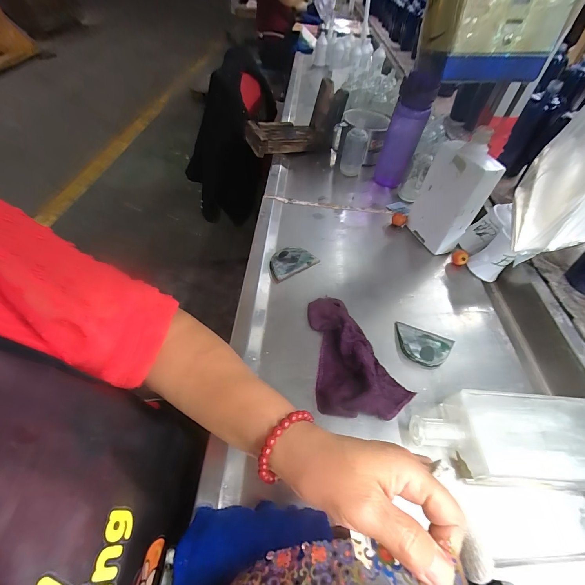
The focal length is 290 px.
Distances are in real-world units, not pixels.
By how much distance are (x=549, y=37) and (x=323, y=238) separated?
40.5 centimetres

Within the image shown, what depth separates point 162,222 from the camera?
5.668 ft

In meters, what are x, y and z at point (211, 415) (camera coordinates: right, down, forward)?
(-0.070, 0.107, 0.255)

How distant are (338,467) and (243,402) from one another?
8.9 centimetres

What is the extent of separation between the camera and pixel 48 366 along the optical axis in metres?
0.188

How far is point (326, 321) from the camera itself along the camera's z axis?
1.413ft

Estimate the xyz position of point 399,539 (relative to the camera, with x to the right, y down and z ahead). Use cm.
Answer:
(5.9, 13.6, 16.1)

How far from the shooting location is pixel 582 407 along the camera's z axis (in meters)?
0.344

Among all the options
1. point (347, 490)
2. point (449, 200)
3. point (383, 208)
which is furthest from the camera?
point (383, 208)

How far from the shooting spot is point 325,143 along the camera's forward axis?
78.7 cm

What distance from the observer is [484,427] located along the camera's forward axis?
32.3 centimetres

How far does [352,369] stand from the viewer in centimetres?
38.2

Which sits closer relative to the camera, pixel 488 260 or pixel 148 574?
pixel 148 574

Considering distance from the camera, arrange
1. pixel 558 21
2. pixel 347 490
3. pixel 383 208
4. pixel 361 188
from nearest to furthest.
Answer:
1. pixel 347 490
2. pixel 558 21
3. pixel 383 208
4. pixel 361 188

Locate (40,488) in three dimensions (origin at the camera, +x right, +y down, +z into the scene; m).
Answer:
(-0.143, 0.112, 0.167)

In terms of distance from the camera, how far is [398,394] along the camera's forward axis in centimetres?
37.6

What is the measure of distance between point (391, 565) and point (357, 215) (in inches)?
23.08

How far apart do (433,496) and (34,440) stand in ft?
0.786

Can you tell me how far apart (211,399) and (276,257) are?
30.9 cm

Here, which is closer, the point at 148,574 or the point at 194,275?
the point at 148,574

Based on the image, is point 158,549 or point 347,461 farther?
point 158,549

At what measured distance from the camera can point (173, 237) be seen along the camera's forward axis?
1.740 m

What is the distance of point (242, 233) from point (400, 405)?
1.449 meters
